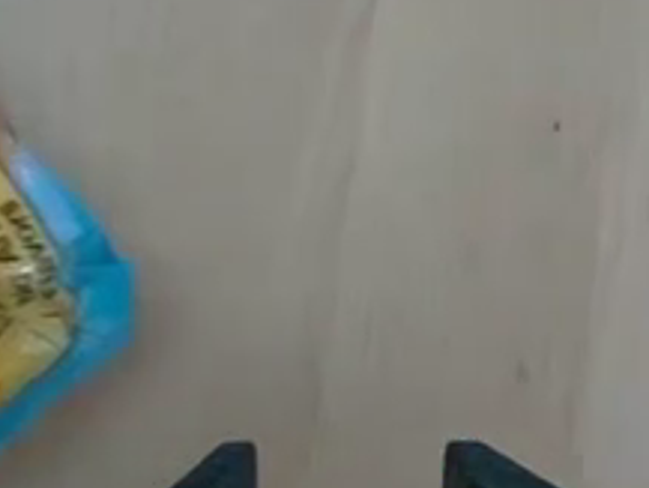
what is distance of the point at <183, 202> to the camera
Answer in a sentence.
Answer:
Measured from the camera, the point at <183, 202> is 183 mm away.
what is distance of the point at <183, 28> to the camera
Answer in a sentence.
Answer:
Measured from the camera, the point at <183, 28> is 188 mm away.
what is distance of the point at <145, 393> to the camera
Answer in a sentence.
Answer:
Measured from the camera, the point at <145, 393> is 177 mm away.
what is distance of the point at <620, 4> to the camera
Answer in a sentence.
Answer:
Measured from the camera, the point at <620, 4> is 195 mm away.
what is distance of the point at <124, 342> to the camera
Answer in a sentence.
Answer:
Measured from the camera, the point at <124, 342> is 173 mm away.
